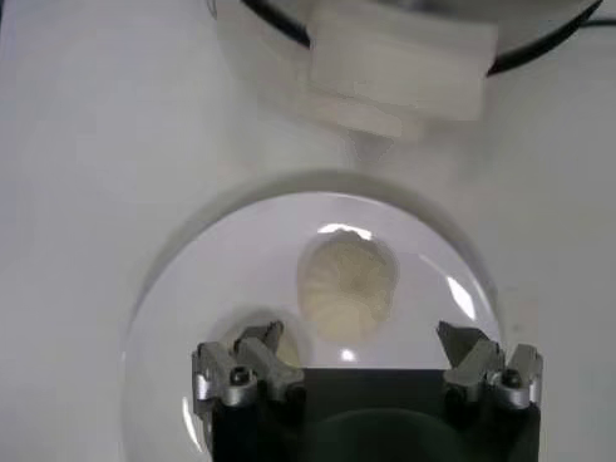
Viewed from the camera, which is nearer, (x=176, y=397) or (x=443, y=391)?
(x=443, y=391)

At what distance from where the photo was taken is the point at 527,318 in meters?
0.338

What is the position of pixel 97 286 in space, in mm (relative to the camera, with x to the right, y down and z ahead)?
(-161, 43, 328)

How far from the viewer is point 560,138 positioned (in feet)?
1.168

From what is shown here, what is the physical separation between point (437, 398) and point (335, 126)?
250 mm

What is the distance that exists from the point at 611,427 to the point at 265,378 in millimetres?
361

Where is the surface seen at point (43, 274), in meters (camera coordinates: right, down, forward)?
(-0.200, 0.033, 0.328)

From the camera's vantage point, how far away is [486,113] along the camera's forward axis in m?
0.353

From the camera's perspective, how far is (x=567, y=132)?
1.171 ft

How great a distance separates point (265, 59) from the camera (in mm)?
349

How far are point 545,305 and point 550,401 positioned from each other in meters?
0.082

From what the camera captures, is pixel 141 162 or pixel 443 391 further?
pixel 141 162

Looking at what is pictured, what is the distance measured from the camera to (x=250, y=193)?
339 mm

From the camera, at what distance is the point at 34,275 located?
32.7 centimetres

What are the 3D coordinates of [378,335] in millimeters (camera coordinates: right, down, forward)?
(58, 85, 330)

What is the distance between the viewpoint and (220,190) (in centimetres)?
33.8

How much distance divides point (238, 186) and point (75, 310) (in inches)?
6.11

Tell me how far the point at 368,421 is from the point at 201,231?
23.5 cm

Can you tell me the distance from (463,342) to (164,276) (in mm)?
225

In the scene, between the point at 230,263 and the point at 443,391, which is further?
the point at 230,263

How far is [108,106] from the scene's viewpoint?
0.340 metres
